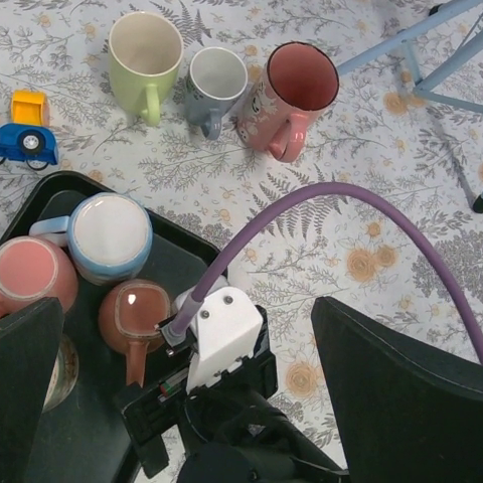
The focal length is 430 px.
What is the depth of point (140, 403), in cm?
30.2
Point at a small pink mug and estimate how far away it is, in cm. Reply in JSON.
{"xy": [296, 88], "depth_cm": 52.7}
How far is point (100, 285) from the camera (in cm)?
49.1
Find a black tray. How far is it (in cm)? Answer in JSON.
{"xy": [83, 452], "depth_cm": 44.9}
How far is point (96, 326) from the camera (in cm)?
48.1
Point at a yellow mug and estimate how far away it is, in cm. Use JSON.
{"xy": [145, 39], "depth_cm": 49.3}
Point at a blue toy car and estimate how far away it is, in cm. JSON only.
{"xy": [23, 143], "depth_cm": 45.9}
